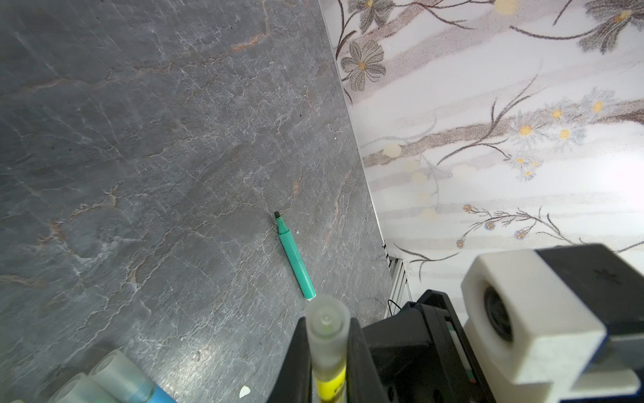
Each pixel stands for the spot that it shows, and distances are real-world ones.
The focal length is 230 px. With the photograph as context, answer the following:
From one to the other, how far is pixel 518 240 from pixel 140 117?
28.05 inches

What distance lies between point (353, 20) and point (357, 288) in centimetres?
54.2

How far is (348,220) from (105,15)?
1.238 feet

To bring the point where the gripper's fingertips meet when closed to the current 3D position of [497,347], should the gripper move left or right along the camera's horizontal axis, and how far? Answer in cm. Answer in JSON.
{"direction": "right", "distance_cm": 6.1}

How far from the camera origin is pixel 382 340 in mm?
125

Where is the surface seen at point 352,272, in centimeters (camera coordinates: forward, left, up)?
(42.4, -4.3, -12.9)

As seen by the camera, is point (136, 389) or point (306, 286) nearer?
point (136, 389)

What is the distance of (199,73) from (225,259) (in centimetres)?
16.8

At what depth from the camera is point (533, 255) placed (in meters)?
0.08

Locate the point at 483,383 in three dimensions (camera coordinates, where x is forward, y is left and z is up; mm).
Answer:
(115, -79, -88)

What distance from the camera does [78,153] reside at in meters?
0.14

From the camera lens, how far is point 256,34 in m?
0.28

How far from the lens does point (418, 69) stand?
0.49m

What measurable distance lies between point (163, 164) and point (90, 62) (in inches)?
2.81

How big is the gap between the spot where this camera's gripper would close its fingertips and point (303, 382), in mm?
32

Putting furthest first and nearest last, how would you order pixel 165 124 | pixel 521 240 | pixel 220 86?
pixel 521 240 → pixel 220 86 → pixel 165 124

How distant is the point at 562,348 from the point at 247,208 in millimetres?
237

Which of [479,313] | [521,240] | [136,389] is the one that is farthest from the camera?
[521,240]

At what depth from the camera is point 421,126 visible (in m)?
0.53

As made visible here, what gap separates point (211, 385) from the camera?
18.9 centimetres

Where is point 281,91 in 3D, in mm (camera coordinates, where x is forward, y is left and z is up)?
(312, 67, 140)

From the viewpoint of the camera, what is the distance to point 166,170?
0.18 meters

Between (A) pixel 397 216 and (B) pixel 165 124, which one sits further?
(A) pixel 397 216

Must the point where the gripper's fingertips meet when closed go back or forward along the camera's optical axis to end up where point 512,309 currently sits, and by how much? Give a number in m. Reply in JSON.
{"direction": "back", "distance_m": 0.024}

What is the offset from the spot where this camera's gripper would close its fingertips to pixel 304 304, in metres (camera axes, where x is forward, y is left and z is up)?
(0.205, 0.032, -0.080)

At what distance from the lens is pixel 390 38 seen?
48.9cm

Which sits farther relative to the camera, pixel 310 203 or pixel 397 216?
pixel 397 216
